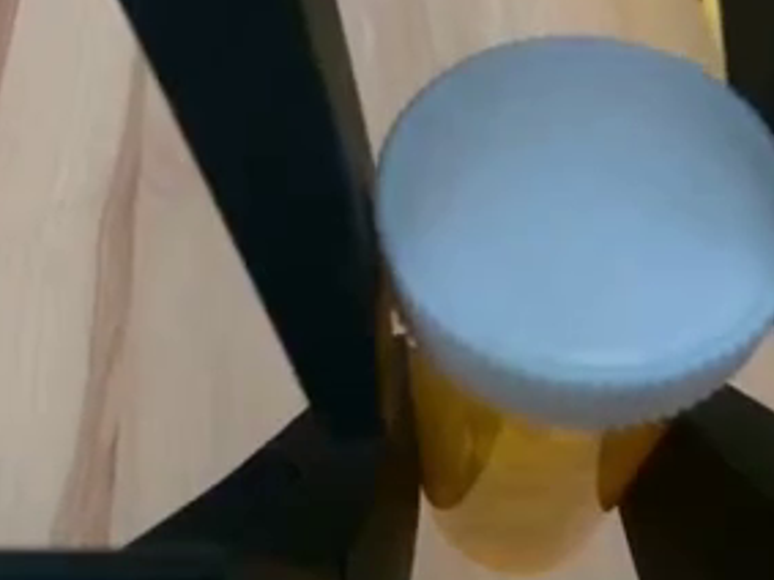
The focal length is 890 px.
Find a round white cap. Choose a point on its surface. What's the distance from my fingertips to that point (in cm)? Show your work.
Where the fingertips would meet: pixel (507, 367), depth ≈ 10.9 cm
Round white cap: pixel (589, 253), depth ≈ 5.4 cm
Forward = object depth - fingertip depth = 5.4 - 10.9 = -5.5 cm
Right of the fingertips ≈ 0.0 cm
Down from the fingertips ≈ -1.6 cm
Distance = √(forward² + right² + down²) = √((-5.5)² + 0.0² + (-1.6)²) = 5.7 cm
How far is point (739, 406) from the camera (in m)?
0.08
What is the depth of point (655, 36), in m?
0.30
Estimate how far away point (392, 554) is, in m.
0.08
